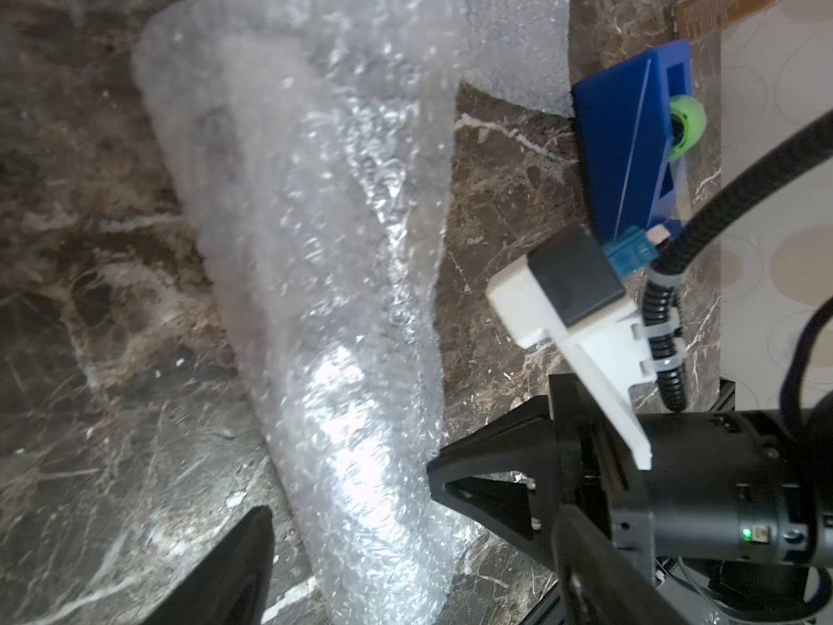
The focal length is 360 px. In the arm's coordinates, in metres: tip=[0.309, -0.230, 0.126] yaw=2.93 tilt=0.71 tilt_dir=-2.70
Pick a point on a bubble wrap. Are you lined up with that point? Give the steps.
Bubble wrap: at (515, 32)
Spot straight below the gripper: (287, 412)
Error right in the picture ≈ 0.166 m
Error up in the picture ≈ 0.236 m
Picture right, in the arm's axes = (cos(yaw), sin(yaw)) = (cos(2.93), sin(2.93)) = (-0.978, 0.210)
Picture up, in the arm's axes = (-sin(yaw), cos(yaw)) = (-0.210, -0.978)
Move = error right × picture right + error up × picture up = 0.166 × (-0.978, 0.210) + 0.236 × (-0.210, -0.978) = (-0.212, -0.196) m
Goal = tip + move = (0.309, -0.230) + (-0.212, -0.196) = (0.097, -0.426) m
Length of the move = √((-0.212)² + (-0.196)²) = 0.289 m
Lined up (within 0.02 m)? 0.289 ≥ 0.02, so no
